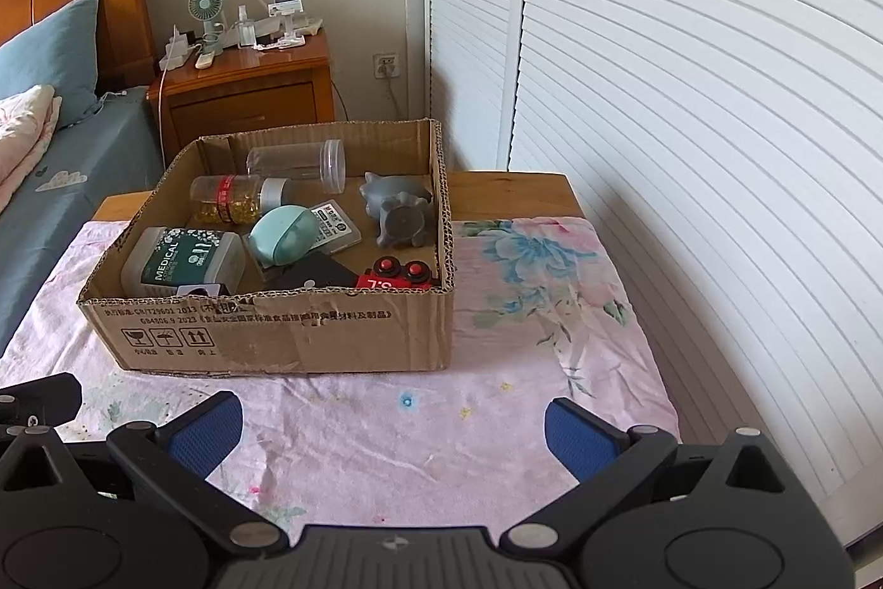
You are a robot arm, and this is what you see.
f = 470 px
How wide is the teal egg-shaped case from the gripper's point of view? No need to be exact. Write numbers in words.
fifty-seven millimetres
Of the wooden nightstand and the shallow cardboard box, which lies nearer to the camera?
the shallow cardboard box
